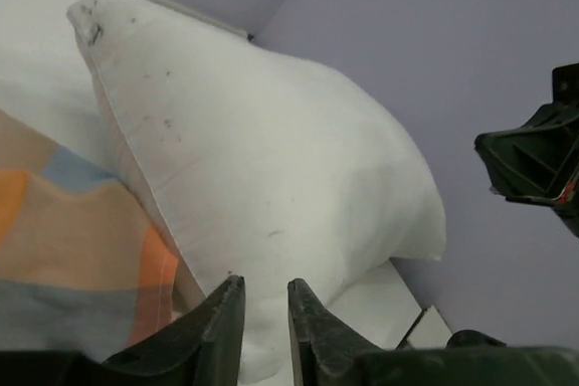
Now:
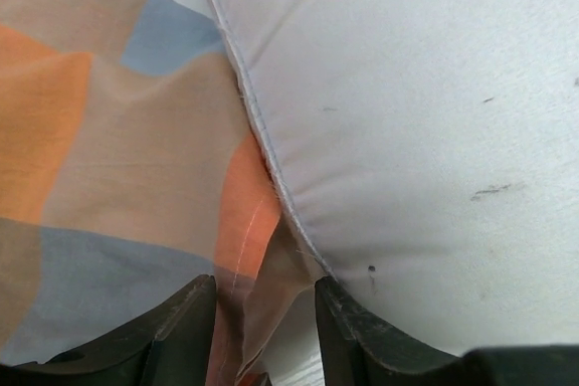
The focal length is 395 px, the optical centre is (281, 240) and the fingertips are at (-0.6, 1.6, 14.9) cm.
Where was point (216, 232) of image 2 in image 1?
[139, 270]
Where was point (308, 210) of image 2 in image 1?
[192, 253]
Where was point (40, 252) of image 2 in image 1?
out of view
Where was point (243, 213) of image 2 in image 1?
[159, 256]
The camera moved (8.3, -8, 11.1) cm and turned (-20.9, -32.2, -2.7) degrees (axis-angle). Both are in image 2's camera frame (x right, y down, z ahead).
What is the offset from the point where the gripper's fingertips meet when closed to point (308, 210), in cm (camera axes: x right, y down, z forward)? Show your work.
Same point in image 1: (192, 253)
Lens distortion: small
Without the rotation = (192, 253) rotated by (20.9, 32.2, 2.7) degrees = (428, 98)
Parallax in x = 428 - 308 = 120 px
Pixels from centre = 428 - 281 = 147 px
Depth = (focal length × move right - pixels from centre × move ahead) / parallax = (395 × 8.3 - 147 × 11.1) / 120 = (3278.5 - 1631.7) / 120 = 1646.8 / 120 = 13.7 cm
Right of the camera = (x - centre x) × depth / focal length = (308 - 281) × 13.7 / 395 = 0.9 cm
Down from the camera = (y - centre y) × depth / focal length = (210 - 240) × 13.7 / 395 = -1.0 cm
From the fingertips = (right, down, depth) - fingertips = (0.9, -1.0, 13.7) - (-0.6, 1.6, 14.9) = (1.5, -2.6, -1.2) cm
If I closed now, would that point be between the fingertips? no
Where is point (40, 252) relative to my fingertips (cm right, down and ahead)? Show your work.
Same point in image 1: out of view, so can't triangulate
Depth by eye ≈ 18.8 cm
Right of the camera = (x - centre x) × depth / focal length = (40 - 281) × 18.8 / 395 = -11.5 cm
Down from the camera = (y - centre y) × depth / focal length = (252 - 240) × 18.8 / 395 = 0.6 cm
From the fingertips = (right, down, depth) - fingertips = (-11.5, 0.6, 18.8) - (-0.6, 1.6, 14.9) = (-10.9, -1.0, 3.9) cm
If I closed now, would that point be between the fingertips? no
